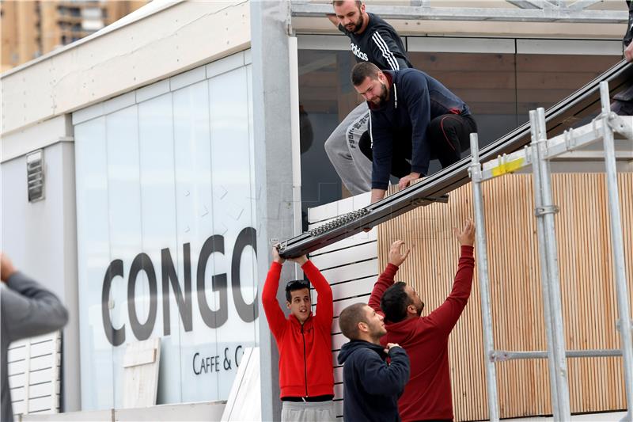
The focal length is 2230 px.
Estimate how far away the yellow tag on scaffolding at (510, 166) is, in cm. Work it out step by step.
Edges: (491, 171), (524, 162)
Real size ~ 18.4 cm
Apparent size = sqrt((524 - 491)**2 + (171 - 162)**2) = 34 px
Distance = focal length * real size / apparent size = 2230 * 18.4 / 34 = 1206.8 cm
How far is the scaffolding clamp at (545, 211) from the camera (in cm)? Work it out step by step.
Edges: (535, 214), (558, 209)
Real size ~ 12.1 cm
Apparent size = sqrt((558 - 535)**2 + (214 - 209)**2) = 24 px
Distance = focal length * real size / apparent size = 2230 * 12.1 / 24 = 1124.3 cm
